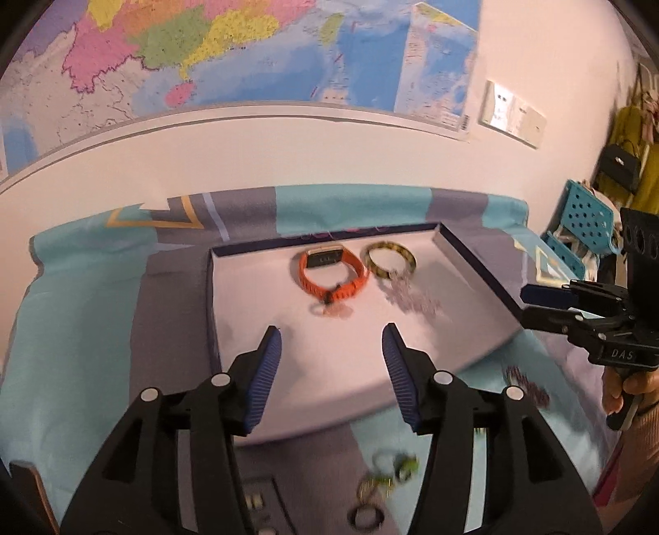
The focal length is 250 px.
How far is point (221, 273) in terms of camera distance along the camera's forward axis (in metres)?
0.24

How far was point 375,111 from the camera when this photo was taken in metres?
0.29

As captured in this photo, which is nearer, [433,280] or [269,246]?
[269,246]

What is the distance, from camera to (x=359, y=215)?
1.200 ft

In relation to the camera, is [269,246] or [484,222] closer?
[269,246]

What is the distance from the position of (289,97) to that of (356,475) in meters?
0.37

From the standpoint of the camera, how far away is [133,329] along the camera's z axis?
17.7cm

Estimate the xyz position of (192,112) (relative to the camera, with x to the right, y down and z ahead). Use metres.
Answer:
(-0.160, -0.178, 0.221)

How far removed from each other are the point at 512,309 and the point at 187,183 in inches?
16.57

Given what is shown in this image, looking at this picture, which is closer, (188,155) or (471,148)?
(188,155)

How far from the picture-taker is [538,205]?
0.56m

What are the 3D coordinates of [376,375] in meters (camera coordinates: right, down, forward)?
(0.037, 0.088, 0.188)

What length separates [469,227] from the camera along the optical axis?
0.43m

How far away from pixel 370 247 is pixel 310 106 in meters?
0.19

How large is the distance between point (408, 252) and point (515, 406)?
0.842 ft

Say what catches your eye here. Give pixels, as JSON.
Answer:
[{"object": "orange watch band", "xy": [332, 274]}, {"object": "silvery chain", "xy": [406, 294]}, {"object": "dark beaded bracelet", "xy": [529, 385]}, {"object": "map", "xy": [247, 54]}, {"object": "blue perforated rack", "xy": [585, 218]}, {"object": "small ring", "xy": [339, 310]}]

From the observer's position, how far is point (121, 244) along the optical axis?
0.26 meters

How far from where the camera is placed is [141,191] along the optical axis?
25.3 centimetres
